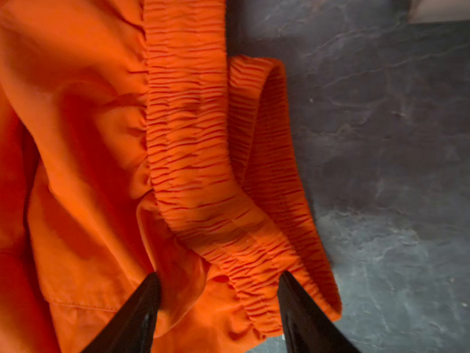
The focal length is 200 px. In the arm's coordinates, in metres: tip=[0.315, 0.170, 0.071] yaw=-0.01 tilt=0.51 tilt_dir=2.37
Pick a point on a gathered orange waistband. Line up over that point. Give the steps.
Gathered orange waistband: pixel (191, 137)
Spot straight below the gripper: (225, 265)
Offset right in the image ~ -0.016 m
Offset up in the image ~ 0.066 m
Image right, in the arm's axes = (cos(yaw), sin(yaw)) = (cos(-0.01), sin(-0.01)) = (1.000, -0.010)
Image up, in the arm's axes = (-sin(yaw), cos(yaw)) = (0.010, 1.000)
Move = offset right * image right + offset up * image up = -0.016 * (1.000, -0.010) + 0.066 * (0.010, 1.000) = (-0.015, 0.066) m
New position = tip + move = (0.315, 0.170) + (-0.015, 0.066) = (0.300, 0.236) m
Length of the move = sqrt((-0.015)**2 + 0.066**2) = 0.068 m
Lined up to begin with (within 0.02 m)? 0.068 >= 0.02, so no
